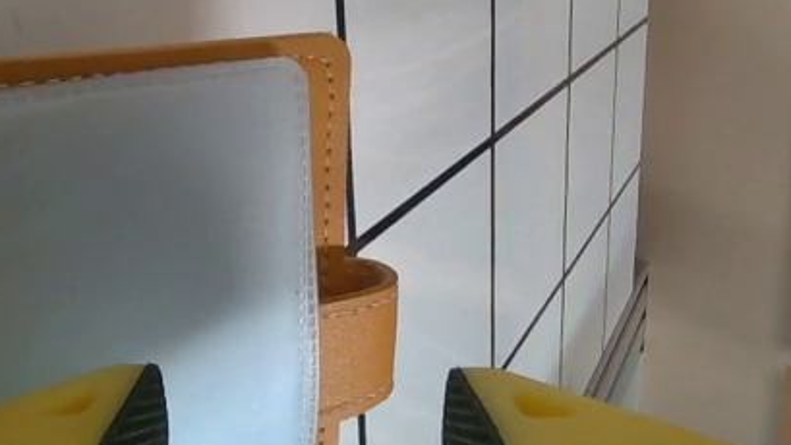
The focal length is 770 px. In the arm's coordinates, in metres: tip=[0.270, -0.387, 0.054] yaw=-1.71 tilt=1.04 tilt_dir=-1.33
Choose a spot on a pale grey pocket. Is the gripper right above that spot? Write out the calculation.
Pale grey pocket: at (68, 237)
Spot straight below the gripper: (213, 372)
Error right in the picture ≈ -0.017 m
Error up in the picture ≈ 0.022 m
Picture right, in the arm's axes = (cos(yaw), sin(yaw)) = (cos(-1.71), sin(-1.71)) = (-0.139, -0.990)
Picture up, in the arm's axes = (-sin(yaw), cos(yaw)) = (0.990, -0.139)
Move = error right × picture right + error up × picture up = -0.017 × (-0.139, -0.990) + 0.022 × (0.990, -0.139) = (0.024, 0.014) m
Goal = tip + move = (0.270, -0.387) + (0.024, 0.014) = (0.294, -0.373) m
Distance to move = √(0.024² + 0.014²) = 0.028 m
Lined up (within 0.02 m)? 0.028 ≥ 0.02, so no
